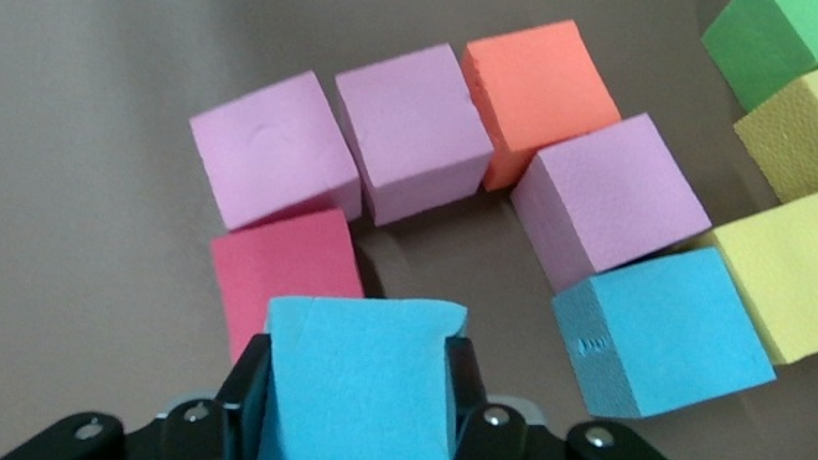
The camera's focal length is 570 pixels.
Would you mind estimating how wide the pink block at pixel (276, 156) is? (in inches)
~2.4 inches.
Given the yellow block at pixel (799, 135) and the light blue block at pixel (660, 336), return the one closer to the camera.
The light blue block.
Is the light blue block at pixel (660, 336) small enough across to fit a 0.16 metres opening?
Yes.
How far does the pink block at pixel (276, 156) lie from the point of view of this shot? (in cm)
~25.8 centimetres.
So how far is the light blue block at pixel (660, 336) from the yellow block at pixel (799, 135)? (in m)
~0.148 metres.
